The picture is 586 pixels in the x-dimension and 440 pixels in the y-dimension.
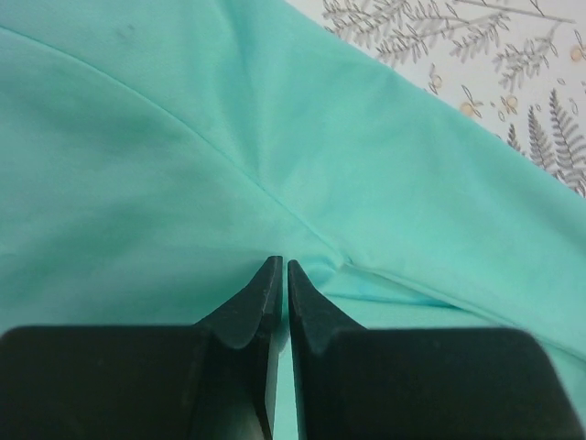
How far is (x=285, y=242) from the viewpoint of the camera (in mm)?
156

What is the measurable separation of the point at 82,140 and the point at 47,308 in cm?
6.7

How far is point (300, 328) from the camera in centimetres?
8.0

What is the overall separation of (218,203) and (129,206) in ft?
0.11

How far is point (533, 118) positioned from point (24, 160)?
27.1cm

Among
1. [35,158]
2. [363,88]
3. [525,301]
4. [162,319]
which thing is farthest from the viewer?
[525,301]

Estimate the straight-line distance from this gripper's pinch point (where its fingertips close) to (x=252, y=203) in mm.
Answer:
29

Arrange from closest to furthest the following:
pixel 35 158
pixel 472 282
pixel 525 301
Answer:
1. pixel 35 158
2. pixel 472 282
3. pixel 525 301

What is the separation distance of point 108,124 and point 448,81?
0.575 ft

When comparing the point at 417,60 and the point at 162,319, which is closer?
the point at 162,319

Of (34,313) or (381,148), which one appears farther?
(381,148)

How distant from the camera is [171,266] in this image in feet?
0.48

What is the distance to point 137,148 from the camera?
137mm

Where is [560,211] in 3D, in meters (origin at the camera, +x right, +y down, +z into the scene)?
(0.178, -0.008, 0.230)

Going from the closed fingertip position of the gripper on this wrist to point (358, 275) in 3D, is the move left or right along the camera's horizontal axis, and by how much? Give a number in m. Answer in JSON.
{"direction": "right", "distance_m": 0.036}

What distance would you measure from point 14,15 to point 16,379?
0.15 metres

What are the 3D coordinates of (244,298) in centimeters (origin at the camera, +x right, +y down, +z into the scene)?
(-1.1, 2.0, 9.8)

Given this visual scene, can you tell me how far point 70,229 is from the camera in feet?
0.44

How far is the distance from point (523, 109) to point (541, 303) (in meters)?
0.13

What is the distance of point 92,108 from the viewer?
0.13 metres

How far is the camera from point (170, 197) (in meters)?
0.14

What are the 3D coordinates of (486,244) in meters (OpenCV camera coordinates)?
(0.122, 0.013, 0.216)

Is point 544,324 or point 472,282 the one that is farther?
point 544,324

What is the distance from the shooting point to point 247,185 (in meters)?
0.15

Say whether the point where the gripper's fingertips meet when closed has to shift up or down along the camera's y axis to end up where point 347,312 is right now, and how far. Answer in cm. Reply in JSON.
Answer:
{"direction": "down", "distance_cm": 2.4}

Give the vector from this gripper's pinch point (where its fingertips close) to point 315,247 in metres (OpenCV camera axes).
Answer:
(0.015, -0.007, 0.012)

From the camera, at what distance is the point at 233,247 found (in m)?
0.15
